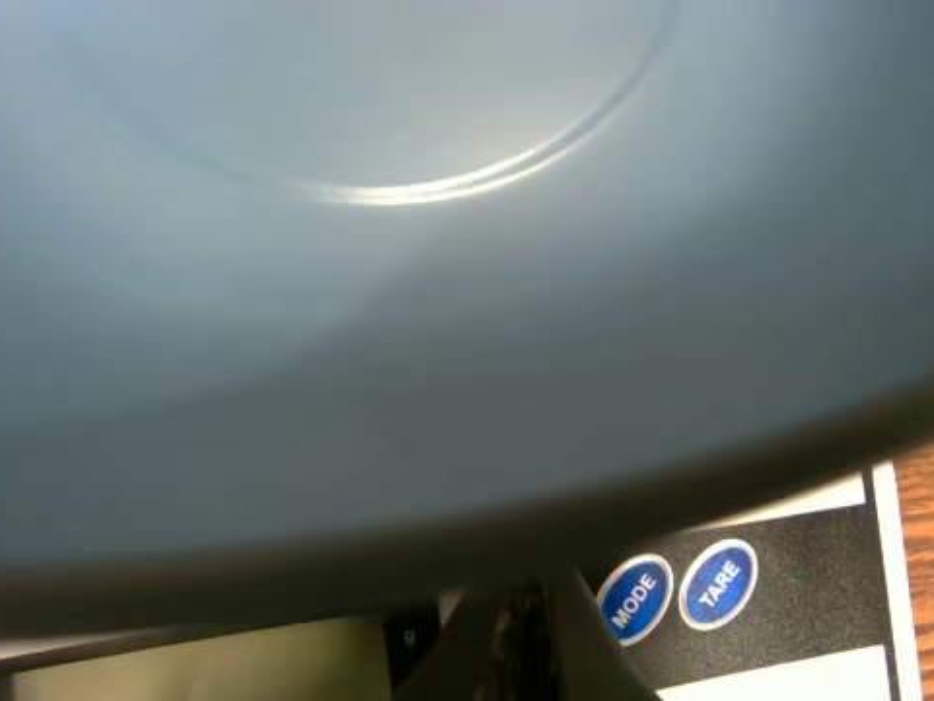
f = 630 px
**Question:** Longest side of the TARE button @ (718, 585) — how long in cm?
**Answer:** Approx. 1.6 cm

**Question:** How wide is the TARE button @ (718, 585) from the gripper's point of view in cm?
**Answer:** Approx. 1.1 cm

